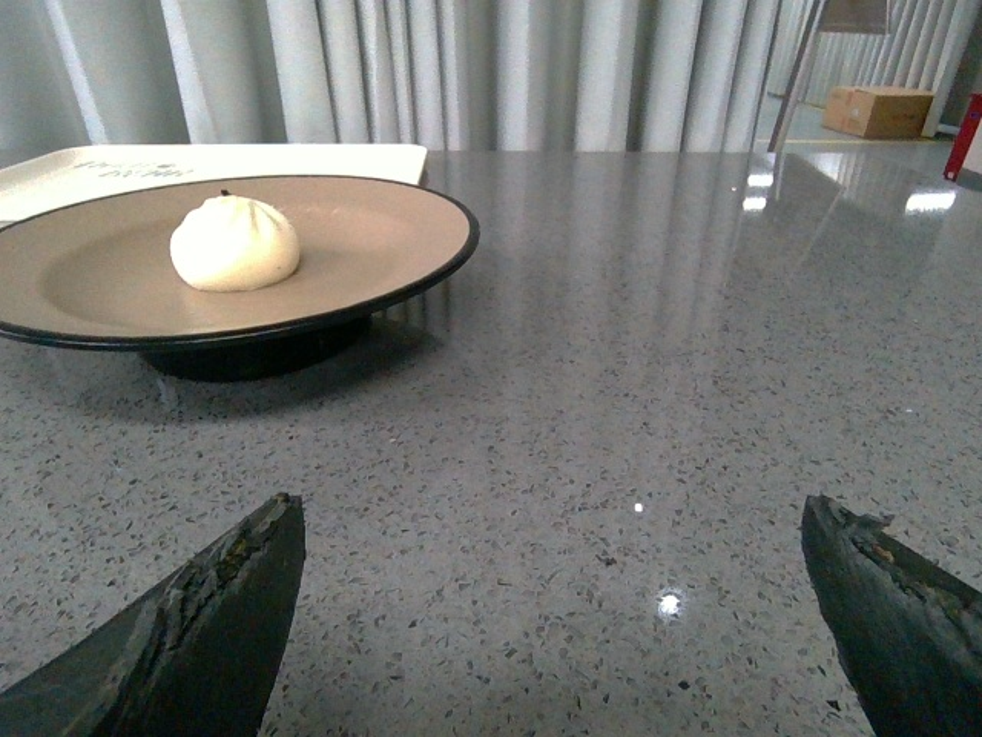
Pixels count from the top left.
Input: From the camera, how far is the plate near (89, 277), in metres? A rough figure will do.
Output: around 0.29 metres
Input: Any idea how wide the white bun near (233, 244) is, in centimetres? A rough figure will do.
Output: around 6 centimetres
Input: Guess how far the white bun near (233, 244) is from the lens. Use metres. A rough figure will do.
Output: around 0.27 metres
